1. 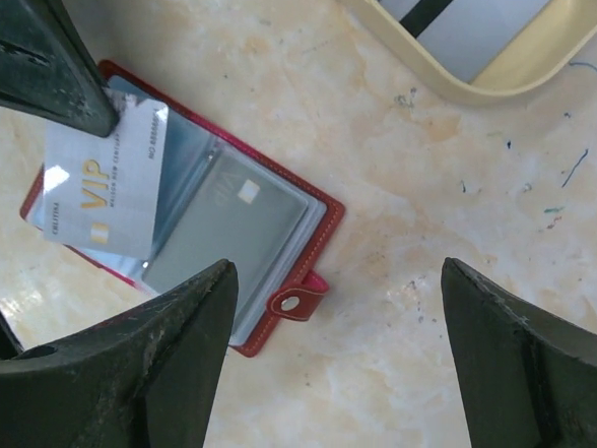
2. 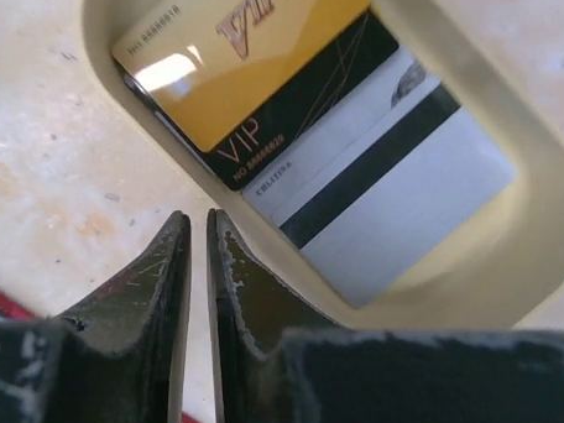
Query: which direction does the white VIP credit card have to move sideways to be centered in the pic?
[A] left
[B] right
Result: [A] left
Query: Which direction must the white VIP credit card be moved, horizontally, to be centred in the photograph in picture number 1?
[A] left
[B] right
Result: [B] right
